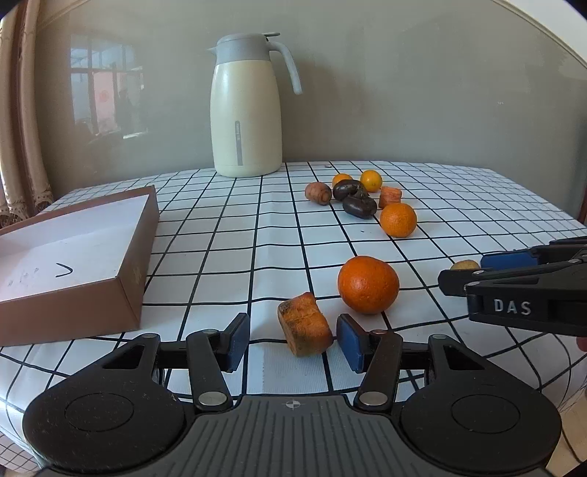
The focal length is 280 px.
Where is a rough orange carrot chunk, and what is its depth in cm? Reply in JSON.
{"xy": [303, 328], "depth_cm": 14.1}
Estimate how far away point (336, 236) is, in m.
0.286
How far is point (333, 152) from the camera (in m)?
0.592
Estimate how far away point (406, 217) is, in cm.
26.4
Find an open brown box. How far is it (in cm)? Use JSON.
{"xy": [136, 257], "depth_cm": 20.0}
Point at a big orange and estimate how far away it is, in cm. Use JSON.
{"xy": [367, 285], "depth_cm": 16.8}
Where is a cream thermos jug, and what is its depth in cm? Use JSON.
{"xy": [245, 110], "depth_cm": 41.6}
